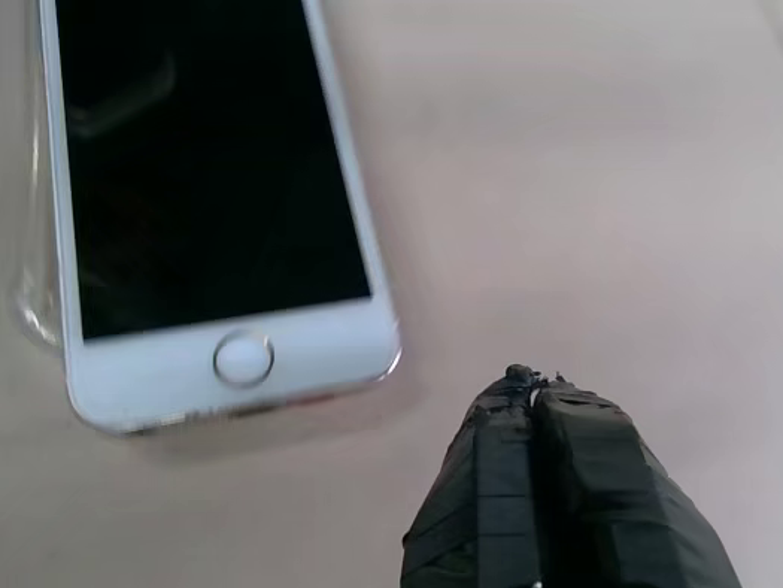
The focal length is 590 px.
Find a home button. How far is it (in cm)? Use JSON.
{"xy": [243, 358], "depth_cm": 10.7}
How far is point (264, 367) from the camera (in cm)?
10.8
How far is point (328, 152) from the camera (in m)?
0.126
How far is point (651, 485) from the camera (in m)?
0.065
